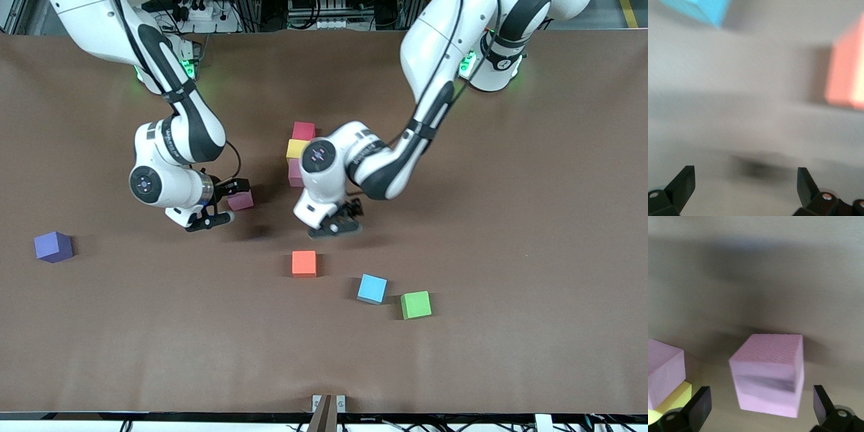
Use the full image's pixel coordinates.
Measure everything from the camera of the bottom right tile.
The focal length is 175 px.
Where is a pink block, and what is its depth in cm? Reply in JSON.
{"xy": [768, 373], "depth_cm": 15.2}
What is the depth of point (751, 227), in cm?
16.4
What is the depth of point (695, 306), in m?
0.220
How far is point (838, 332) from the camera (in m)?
0.181
